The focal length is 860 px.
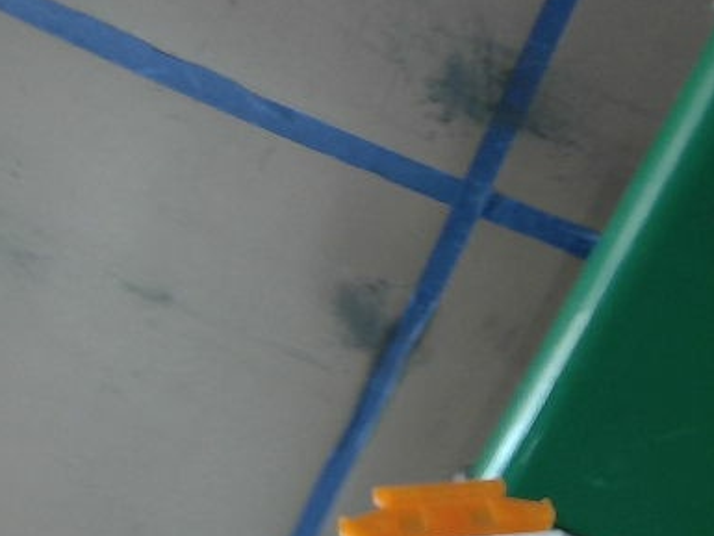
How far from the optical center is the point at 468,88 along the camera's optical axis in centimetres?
29.4

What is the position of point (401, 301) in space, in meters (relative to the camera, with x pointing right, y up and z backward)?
(0.016, -0.012, -0.312)

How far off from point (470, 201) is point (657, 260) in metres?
0.083

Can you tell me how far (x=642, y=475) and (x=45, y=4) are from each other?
0.240 meters

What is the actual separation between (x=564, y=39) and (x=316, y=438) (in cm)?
16.9

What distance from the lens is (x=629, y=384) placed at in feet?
0.803

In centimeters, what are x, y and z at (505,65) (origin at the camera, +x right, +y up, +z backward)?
(5.0, 6.8, -29.2)

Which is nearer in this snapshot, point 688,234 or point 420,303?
point 688,234

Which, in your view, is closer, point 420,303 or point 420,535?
point 420,535

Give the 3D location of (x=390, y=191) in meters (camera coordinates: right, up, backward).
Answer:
(0.012, 0.027, -0.302)

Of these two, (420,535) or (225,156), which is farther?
(225,156)

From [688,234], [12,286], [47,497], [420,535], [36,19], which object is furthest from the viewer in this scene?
[47,497]

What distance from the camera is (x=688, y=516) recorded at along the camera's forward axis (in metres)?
0.255

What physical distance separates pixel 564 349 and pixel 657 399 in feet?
0.102

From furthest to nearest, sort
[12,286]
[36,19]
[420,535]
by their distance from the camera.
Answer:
[12,286] → [36,19] → [420,535]

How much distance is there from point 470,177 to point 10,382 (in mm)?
183

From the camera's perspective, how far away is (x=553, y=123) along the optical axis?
0.297 m

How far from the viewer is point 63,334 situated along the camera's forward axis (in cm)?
31.3

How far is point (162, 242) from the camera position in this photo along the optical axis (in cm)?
30.5

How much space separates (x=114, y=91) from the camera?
0.959 feet

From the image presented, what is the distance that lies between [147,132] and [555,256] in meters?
0.149

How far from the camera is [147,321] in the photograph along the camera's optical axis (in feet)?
1.024

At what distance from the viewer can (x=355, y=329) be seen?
0.314 m
